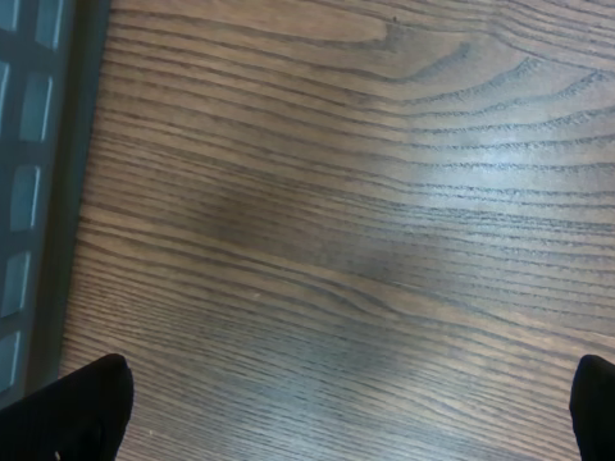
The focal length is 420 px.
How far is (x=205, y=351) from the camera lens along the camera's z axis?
0.230 meters

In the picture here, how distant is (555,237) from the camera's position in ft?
0.624

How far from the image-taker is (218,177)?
8.52 inches

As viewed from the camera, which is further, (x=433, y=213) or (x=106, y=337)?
(x=106, y=337)

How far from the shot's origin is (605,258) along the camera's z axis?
18.7cm

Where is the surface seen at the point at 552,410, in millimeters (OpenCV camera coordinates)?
(126, 92, 201)

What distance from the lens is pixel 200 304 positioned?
0.744 ft

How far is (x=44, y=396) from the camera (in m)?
0.076

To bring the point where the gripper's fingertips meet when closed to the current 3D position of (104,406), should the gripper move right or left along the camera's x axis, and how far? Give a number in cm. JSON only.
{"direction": "left", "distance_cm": 4.9}

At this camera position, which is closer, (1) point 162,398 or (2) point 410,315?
(2) point 410,315

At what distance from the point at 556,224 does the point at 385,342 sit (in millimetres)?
103

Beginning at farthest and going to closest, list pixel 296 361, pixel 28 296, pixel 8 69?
pixel 296 361, pixel 28 296, pixel 8 69

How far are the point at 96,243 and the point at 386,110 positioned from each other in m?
0.167

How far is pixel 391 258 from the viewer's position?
0.676 feet

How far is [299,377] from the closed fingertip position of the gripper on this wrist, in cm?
13.6

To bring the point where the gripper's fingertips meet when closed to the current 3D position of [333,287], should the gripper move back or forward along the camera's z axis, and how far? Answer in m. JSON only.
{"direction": "forward", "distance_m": 0.118}

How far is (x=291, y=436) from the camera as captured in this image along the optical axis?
0.747ft

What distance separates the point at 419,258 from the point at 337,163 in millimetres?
62

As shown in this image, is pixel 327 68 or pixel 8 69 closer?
pixel 8 69

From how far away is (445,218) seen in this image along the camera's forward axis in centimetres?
19.9

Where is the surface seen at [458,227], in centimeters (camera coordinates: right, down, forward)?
(7.4, -0.2, 19.8)

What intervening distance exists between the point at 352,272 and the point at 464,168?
75mm

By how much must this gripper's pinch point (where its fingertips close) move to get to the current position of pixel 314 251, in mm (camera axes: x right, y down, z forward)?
(-4, -23, 118)

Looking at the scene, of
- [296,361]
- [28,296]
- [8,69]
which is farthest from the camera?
[296,361]

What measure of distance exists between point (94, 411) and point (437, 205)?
0.162 meters

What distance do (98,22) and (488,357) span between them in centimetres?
25.3

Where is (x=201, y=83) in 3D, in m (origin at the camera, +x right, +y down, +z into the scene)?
(-0.052, -0.073, 0.212)
